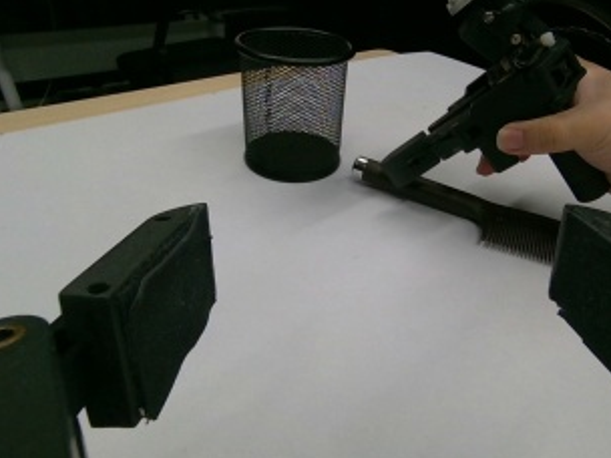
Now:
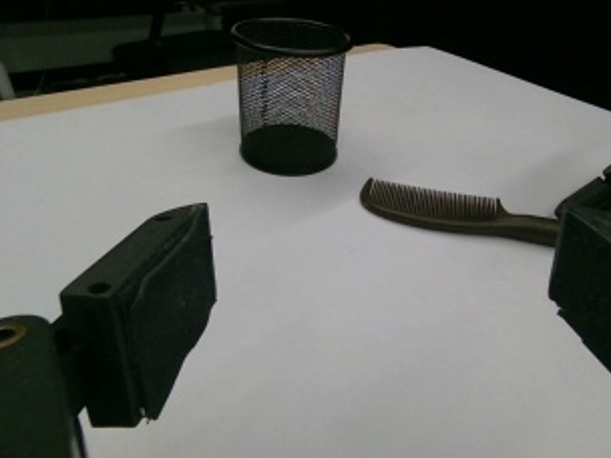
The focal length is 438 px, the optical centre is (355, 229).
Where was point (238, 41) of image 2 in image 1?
[241, 51]
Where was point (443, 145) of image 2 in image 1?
hidden
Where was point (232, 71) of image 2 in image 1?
[236, 79]
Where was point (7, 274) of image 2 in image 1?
[18, 282]
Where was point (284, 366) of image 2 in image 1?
[290, 371]
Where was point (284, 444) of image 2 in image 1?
[291, 448]
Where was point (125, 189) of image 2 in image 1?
[132, 198]
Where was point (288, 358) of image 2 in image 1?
[294, 363]
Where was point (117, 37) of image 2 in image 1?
[122, 45]
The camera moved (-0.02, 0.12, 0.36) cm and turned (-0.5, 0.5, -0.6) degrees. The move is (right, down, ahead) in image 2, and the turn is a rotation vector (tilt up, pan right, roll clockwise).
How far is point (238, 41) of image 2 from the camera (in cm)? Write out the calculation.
In image 1: (241, 51)
Lens distortion: small
With the camera's turn undone = (241, 51) rotated by (0.5, -0.5, 0.6) degrees = (238, 45)
Shift in y = 45 - 41 = 4 px, too small to triangulate
Estimated depth ≈ 30.2 cm
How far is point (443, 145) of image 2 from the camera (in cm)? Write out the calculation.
In image 1: hidden, so can't triangulate
Estimated depth ≈ 42.6 cm
